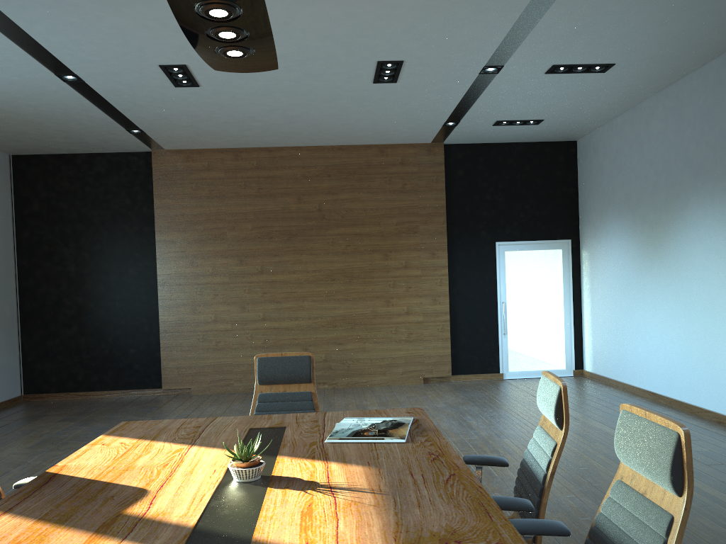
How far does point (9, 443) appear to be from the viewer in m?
6.73

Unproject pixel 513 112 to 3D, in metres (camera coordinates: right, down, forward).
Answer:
(1.94, -2.43, 8.07)

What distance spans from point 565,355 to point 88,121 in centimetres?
760

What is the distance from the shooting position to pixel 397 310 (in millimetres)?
9679

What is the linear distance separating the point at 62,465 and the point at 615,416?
19.3 feet

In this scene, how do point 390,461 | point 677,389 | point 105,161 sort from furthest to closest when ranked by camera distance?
point 105,161, point 677,389, point 390,461

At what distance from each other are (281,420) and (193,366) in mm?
6321

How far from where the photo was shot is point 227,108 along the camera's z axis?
7.42 m

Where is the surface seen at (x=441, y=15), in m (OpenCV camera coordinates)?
(0.64, -2.31, 5.09)

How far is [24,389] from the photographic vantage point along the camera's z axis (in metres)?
9.50

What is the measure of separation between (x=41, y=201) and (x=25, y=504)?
27.4 ft

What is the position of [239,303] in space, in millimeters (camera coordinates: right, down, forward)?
(-1880, 38, 9544)

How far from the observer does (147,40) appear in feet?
17.6

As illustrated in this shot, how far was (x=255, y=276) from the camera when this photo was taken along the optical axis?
955cm

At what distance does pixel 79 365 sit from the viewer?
953cm

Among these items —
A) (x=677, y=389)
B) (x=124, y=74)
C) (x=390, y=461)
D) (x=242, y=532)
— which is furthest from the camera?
(x=677, y=389)

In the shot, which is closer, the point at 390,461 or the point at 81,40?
the point at 390,461

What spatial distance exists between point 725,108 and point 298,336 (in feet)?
20.3

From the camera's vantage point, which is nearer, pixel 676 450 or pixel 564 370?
pixel 676 450

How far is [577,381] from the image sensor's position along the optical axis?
9431mm

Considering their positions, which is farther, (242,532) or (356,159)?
(356,159)

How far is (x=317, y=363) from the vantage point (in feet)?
31.6

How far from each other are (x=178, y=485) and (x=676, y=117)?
6878 mm
